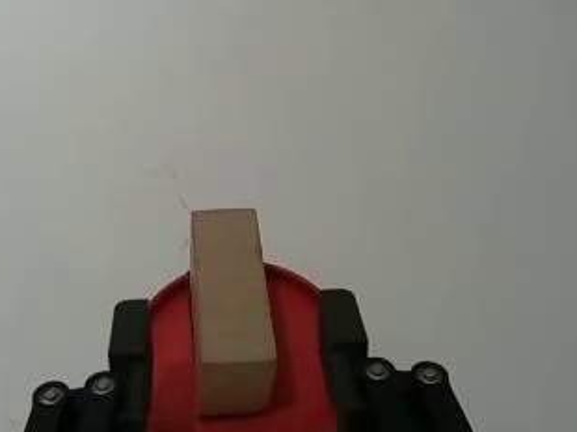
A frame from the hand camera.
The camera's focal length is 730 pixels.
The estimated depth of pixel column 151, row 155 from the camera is 11 in.
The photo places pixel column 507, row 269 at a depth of 10 in.
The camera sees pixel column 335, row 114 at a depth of 12 in.
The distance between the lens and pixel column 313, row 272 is 10 in.
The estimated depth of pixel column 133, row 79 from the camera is 12 in.
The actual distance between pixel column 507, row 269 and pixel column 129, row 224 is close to 5 in.
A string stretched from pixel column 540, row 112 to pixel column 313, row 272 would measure 5 in.
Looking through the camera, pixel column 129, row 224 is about 11 in away.
